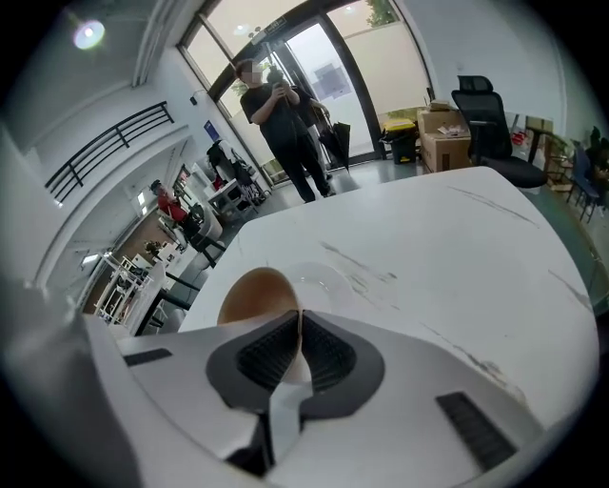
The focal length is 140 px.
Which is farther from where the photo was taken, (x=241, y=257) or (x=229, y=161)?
(x=229, y=161)

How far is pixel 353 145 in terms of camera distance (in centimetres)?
207.7

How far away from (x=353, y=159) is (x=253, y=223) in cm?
246.5

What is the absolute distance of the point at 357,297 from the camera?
5.98 inches

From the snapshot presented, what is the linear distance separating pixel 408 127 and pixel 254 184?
2.979 m

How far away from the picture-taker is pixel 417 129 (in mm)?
1284

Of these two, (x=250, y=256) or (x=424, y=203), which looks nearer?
(x=424, y=203)

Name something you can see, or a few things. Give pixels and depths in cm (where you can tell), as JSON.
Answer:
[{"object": "white marbled table", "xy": [428, 239], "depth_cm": 15.0}, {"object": "round tan bowl", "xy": [249, 294]}]

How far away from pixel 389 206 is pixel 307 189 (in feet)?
5.105

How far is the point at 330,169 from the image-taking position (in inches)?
100.30

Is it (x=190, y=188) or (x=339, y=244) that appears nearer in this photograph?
(x=339, y=244)

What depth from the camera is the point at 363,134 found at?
1885mm

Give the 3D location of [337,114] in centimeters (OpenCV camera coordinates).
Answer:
(54.2, -195.0, 178.9)

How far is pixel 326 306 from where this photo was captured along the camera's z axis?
161 mm

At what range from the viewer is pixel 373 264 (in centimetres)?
17.0

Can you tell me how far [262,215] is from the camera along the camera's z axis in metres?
2.576

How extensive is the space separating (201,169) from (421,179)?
425.9 cm

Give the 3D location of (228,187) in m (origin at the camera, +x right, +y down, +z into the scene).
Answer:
(-1.251, -0.897, 2.209)
